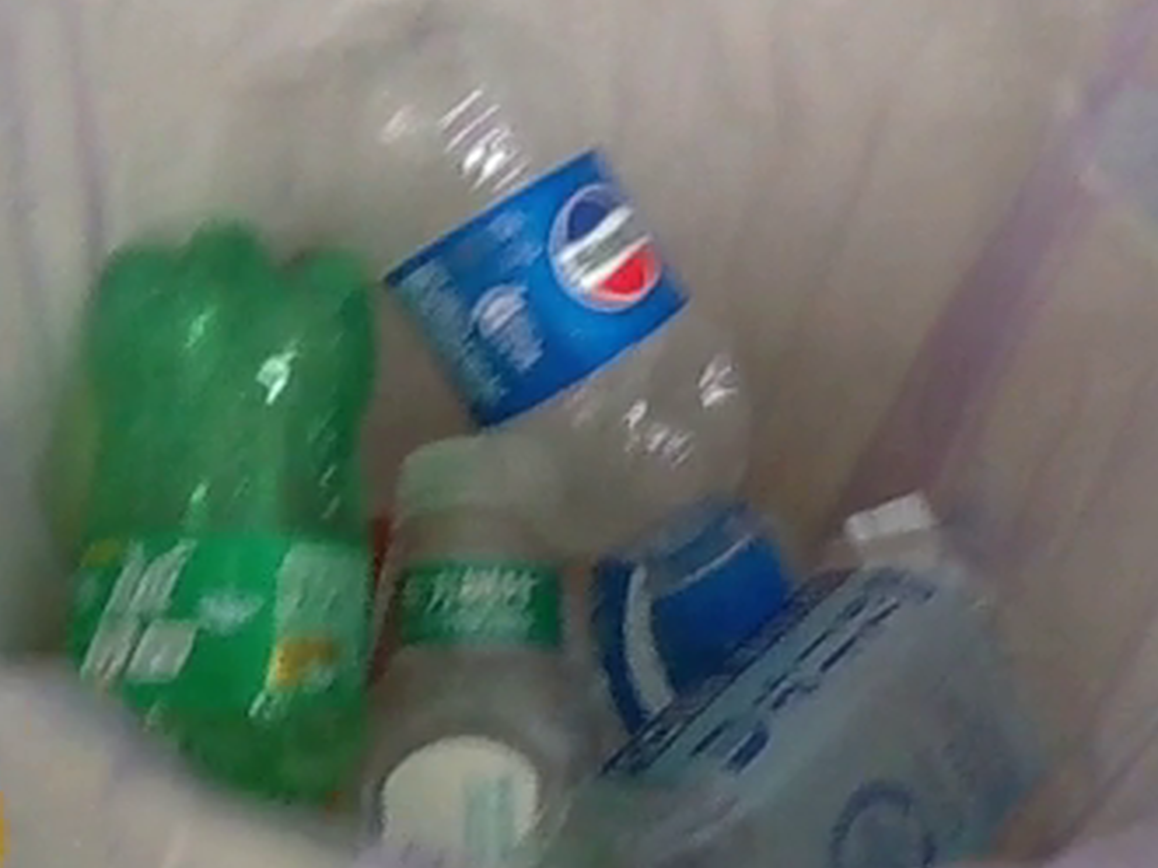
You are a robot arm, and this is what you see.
Is the blue label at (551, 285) less than 3.1 in wide from edge to edge? (yes/no)

Yes

Someone wants to drag the bin at (1065, 232) to the blue label. Do they drag it right or left in the picture?

left

